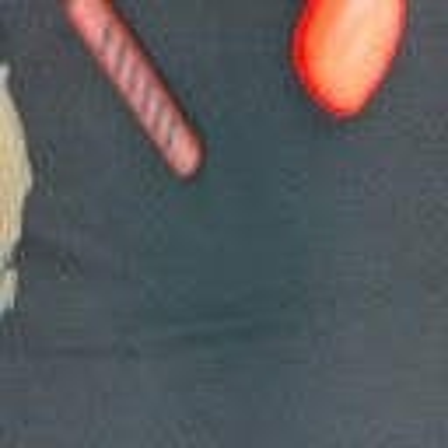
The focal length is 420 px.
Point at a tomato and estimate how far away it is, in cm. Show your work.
Position in the image: (351, 50)
Edge pixels: (295, 57), (393, 57)
Apparent size = 393 - 295 = 98 px
Physical size ≈ 5.3 cm
Distance from the camera = focal length · physical size / apparent size = 420 · 5.3 / 98 = 22.7 cm
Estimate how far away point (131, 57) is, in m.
0.25
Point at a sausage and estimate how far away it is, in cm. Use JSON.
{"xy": [134, 85], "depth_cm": 25.3}
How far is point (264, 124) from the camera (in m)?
0.27
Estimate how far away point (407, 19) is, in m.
0.25
